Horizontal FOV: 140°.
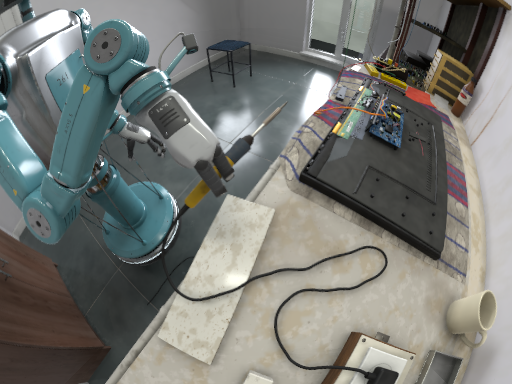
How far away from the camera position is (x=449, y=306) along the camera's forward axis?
0.256 m

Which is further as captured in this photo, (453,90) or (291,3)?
(291,3)

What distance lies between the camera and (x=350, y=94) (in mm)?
645

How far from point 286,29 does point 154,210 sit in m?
2.893

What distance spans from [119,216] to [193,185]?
62.9cm

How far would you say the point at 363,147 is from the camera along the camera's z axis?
17.69 inches

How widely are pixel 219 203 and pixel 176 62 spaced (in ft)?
3.628

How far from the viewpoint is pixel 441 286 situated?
0.284 m

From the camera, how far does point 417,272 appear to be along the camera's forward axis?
310 mm

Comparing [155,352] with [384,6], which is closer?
[155,352]

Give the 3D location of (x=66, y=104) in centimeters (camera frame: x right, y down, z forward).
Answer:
(-22.4, -10.4, 15.9)

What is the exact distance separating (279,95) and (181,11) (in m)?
1.591

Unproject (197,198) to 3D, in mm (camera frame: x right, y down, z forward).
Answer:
(-85, 9, 294)

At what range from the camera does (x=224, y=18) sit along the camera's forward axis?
224.0 centimetres

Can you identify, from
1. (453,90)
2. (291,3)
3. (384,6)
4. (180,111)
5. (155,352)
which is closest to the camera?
(180,111)

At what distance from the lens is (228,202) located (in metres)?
0.401

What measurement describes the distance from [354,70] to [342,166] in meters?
0.675

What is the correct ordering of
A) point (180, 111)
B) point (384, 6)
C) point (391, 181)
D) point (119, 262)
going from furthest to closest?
point (384, 6) → point (119, 262) → point (391, 181) → point (180, 111)

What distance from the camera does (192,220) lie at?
4.015ft

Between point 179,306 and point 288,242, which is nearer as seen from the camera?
point 179,306

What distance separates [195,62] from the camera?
7.681 ft

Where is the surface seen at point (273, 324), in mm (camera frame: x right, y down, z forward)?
(28, 210, 285)

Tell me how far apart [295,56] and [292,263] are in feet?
10.219
